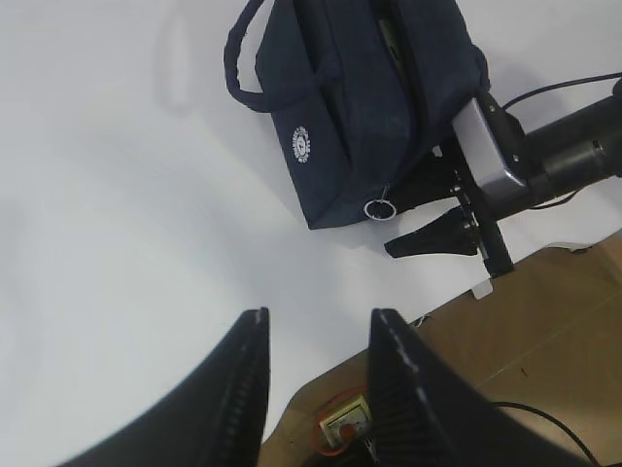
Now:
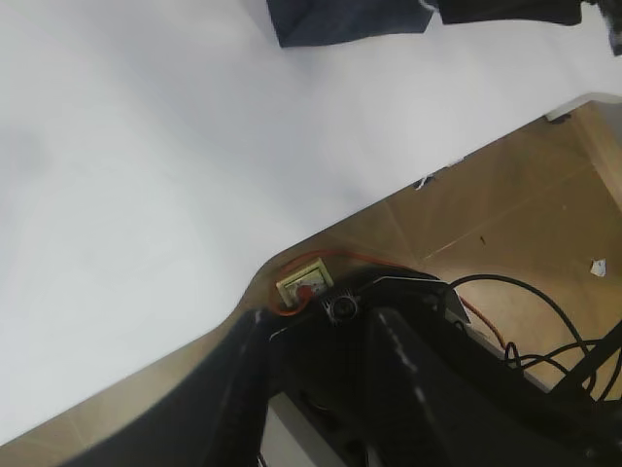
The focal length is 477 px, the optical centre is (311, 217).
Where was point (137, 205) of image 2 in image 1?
[201, 338]
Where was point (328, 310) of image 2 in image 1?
[370, 449]
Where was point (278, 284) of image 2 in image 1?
[321, 423]
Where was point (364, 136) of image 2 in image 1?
[373, 277]
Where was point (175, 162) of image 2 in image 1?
[229, 304]
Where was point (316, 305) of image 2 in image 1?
[358, 445]
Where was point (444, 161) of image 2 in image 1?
[440, 294]
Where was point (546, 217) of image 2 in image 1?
[587, 346]
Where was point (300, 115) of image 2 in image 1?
[323, 263]
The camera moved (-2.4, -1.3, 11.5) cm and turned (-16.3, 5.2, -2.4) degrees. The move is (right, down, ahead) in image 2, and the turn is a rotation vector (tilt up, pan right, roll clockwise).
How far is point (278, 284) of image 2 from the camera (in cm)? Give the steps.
In image 1: (321, 423)
Lens distortion: small
With the camera's turn undone = (321, 423) rotated by (16.3, -5.2, 2.4) degrees = (273, 276)
Parallax in y = 276 - 284 = -8 px, too small to triangulate
Depth by eye: about 127.7 cm
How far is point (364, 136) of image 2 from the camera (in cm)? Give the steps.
In image 1: (373, 277)
Lens distortion: small
With the camera's turn undone = (373, 277) rotated by (16.3, -5.2, 2.4) degrees = (330, 142)
Parallax in x = 330 - 364 = -34 px
Pixels from centre = 330 - 311 = 19 px
Depth = (focal length * move right - pixels from centre * move ahead) / parallax = (477 * (-2.4) - 19 * 11.5) / (-34) = (-1144.8 - 218.5) / (-34) = -1363.3 / (-34) = 40.1 cm
